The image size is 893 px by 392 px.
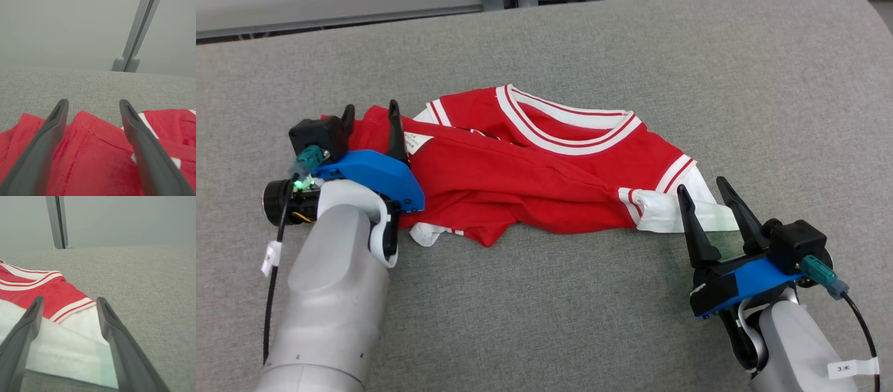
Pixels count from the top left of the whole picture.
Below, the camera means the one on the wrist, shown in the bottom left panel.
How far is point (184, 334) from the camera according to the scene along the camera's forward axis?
0.487 feet

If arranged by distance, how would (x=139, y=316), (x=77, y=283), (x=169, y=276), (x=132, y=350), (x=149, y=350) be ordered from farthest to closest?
(x=169, y=276), (x=77, y=283), (x=139, y=316), (x=149, y=350), (x=132, y=350)

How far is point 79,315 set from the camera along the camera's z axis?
0.472ft

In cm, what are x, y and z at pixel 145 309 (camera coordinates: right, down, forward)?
(5.5, 1.8, 16.8)

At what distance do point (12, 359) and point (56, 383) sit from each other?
65 millimetres

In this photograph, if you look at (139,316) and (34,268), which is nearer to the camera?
(139,316)

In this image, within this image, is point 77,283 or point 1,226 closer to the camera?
point 77,283

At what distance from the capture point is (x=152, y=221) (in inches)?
21.84

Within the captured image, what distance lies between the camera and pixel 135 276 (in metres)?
0.220

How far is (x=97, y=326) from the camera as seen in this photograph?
0.139 metres

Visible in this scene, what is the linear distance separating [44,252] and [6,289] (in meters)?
0.162

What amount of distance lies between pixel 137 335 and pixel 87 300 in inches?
2.48

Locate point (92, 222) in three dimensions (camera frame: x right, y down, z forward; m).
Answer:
(-0.024, -0.293, 0.546)

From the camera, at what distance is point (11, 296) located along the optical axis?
0.515ft

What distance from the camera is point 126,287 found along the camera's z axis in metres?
0.197

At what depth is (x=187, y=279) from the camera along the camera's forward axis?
220 mm

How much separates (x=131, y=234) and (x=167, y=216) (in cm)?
13.6
